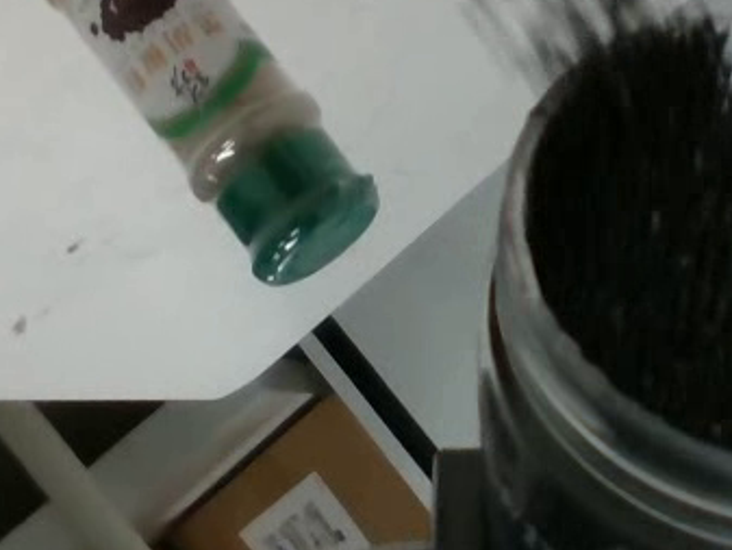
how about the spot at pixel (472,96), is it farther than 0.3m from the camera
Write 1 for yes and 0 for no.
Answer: 1
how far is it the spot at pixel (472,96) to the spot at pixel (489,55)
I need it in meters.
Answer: Approx. 0.034m.
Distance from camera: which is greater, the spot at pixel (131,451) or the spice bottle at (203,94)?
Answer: The spot at pixel (131,451).
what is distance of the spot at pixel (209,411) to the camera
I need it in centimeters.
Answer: Approx. 119.2cm.
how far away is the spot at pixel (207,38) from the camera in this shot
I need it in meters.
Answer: Approx. 0.327m.
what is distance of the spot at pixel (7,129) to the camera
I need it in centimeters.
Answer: Approx. 40.1cm.
